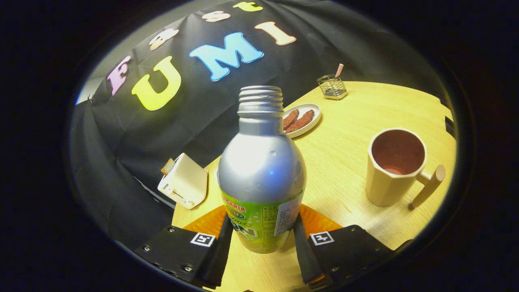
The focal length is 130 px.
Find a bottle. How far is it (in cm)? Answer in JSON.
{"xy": [262, 168], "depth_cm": 7.3}
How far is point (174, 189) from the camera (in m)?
0.332
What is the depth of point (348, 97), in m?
0.432
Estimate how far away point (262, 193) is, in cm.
7.2
